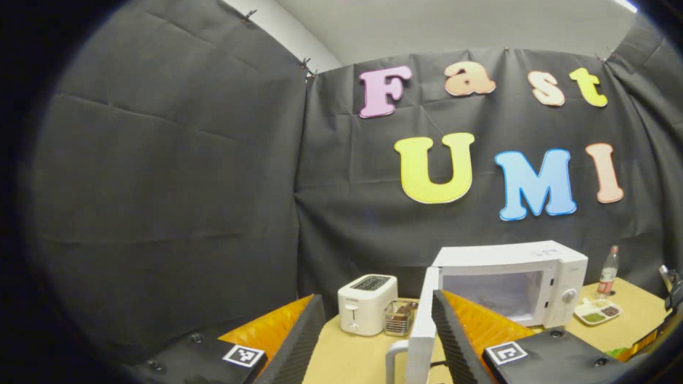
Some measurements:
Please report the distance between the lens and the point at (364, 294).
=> I'd say 59.5 cm.
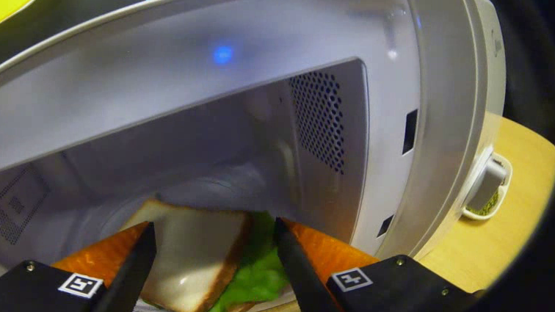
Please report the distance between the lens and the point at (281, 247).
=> I'd say 13.8 cm.
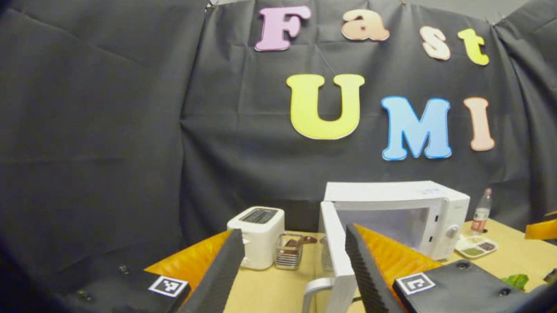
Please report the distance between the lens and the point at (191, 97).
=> I'd say 97.4 cm.
